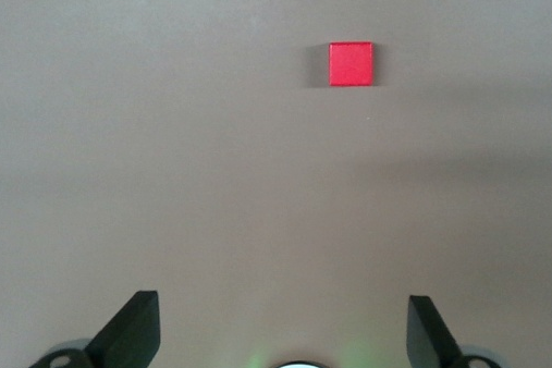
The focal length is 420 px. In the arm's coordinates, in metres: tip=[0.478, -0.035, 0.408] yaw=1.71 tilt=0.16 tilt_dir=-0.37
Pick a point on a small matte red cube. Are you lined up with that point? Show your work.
Small matte red cube: at (348, 58)
Where the gripper would land: (325, 138)
Offset right in the image ≈ 0.031 m
Offset up in the image ≈ 0.105 m
Image right, in the arm's axes = (cos(yaw), sin(yaw)) = (cos(1.71), sin(1.71)) = (-0.139, 0.990)
Image up, in the arm's axes = (-sin(yaw), cos(yaw)) = (-0.990, -0.139)
Move = offset right · image right + offset up · image up = 0.031 · (-0.139, 0.990) + 0.105 · (-0.990, -0.139) = (-0.108, 0.016) m
Target = tip + move = (0.478, -0.035) + (-0.108, 0.016) = (0.370, -0.019) m
Length of the move = √((-0.108)² + 0.016²) = 0.109 m
Lined up (within 0.02 m)? 0.109 ≥ 0.02, so no
